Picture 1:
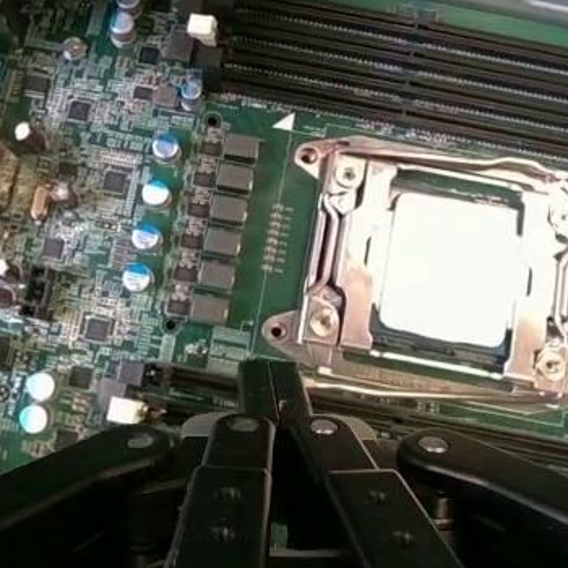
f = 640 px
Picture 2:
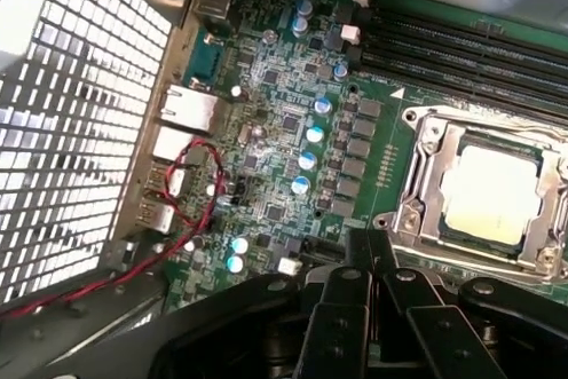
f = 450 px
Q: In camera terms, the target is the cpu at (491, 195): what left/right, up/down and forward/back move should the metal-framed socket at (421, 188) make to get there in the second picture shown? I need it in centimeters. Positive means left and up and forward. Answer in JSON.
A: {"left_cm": -3.4, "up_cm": -0.3, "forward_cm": -0.4}
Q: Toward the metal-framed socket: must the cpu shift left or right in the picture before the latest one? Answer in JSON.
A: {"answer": "left"}
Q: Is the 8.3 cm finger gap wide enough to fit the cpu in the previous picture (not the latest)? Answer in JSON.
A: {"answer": true}
